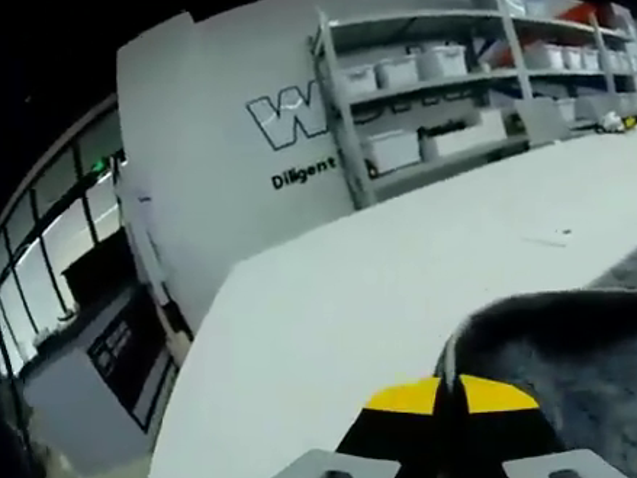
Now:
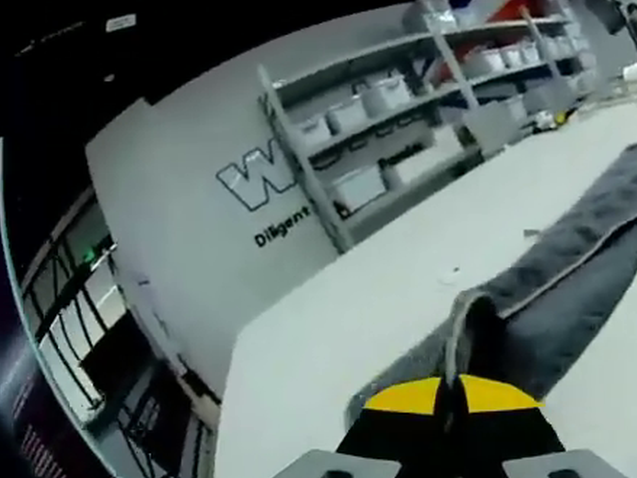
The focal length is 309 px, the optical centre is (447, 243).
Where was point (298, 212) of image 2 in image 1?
[323, 162]
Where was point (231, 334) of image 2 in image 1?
[224, 273]
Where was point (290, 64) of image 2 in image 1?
[349, 10]
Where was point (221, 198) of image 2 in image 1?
[246, 129]
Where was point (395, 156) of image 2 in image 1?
[436, 128]
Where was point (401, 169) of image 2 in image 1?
[440, 141]
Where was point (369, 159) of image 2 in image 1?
[409, 124]
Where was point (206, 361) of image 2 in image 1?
[190, 294]
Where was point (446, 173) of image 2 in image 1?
[482, 157]
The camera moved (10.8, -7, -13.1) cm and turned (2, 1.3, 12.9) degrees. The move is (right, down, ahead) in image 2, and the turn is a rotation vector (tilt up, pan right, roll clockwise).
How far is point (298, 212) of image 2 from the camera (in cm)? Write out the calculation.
Match in image 1: (323, 162)
Lens distortion: too large to triangulate
Estimated depth ≈ 235.4 cm
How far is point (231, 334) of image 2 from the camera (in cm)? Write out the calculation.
Match in image 1: (224, 273)
Lens distortion: too large to triangulate
Estimated depth ≈ 195.1 cm
